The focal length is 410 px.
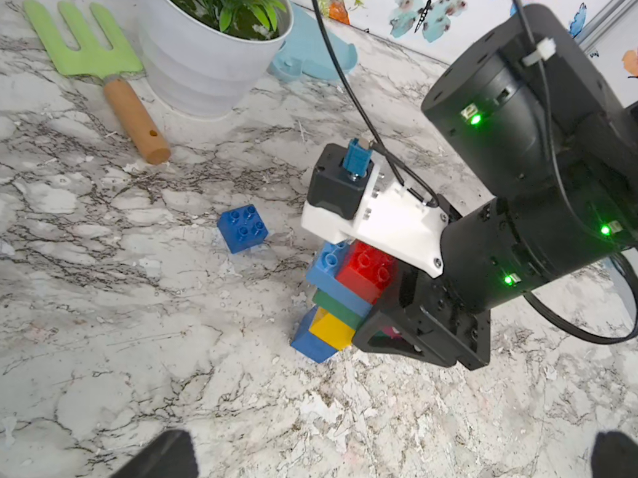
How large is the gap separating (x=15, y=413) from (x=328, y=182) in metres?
0.233

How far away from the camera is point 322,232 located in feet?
0.796

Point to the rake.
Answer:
(82, 34)

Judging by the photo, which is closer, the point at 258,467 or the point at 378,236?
the point at 378,236

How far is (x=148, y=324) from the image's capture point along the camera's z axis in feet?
1.117

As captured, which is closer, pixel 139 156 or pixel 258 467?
pixel 258 467

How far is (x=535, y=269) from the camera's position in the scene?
0.641 feet

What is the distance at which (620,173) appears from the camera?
5.79 inches

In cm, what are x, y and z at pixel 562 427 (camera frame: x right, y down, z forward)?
(29.5, 21.4, 46.9)

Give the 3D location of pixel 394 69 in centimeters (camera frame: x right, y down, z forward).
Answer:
(12.9, -26.6, 66.5)

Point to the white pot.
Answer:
[197,60]

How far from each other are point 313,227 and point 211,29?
0.635 feet

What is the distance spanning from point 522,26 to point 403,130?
463 mm

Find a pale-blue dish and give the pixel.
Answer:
(312, 53)

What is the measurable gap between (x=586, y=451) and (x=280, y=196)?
1.519ft

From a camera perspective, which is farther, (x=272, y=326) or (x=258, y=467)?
(x=272, y=326)

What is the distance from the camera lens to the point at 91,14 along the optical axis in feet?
1.472

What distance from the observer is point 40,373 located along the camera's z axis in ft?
0.996

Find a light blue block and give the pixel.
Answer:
(343, 297)

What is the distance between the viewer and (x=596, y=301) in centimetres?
62.6

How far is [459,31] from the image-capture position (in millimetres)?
731
